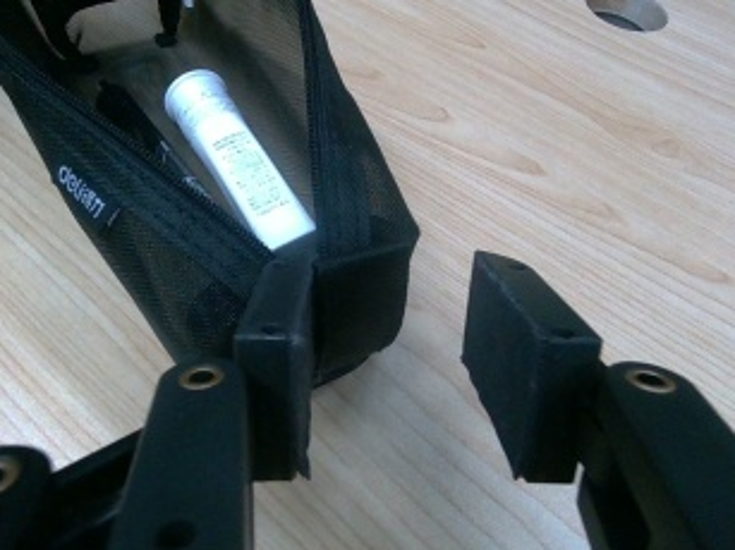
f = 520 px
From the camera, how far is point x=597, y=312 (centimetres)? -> I'd say 19.7 centimetres.
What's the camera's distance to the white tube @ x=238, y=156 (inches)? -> 7.4 inches, roughly.
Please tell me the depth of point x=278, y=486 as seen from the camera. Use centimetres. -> About 14.9 centimetres from the camera.
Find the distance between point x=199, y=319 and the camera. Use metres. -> Roughly 0.098 metres from the viewpoint.
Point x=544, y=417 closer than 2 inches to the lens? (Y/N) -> N
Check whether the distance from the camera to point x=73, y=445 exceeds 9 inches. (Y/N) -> N
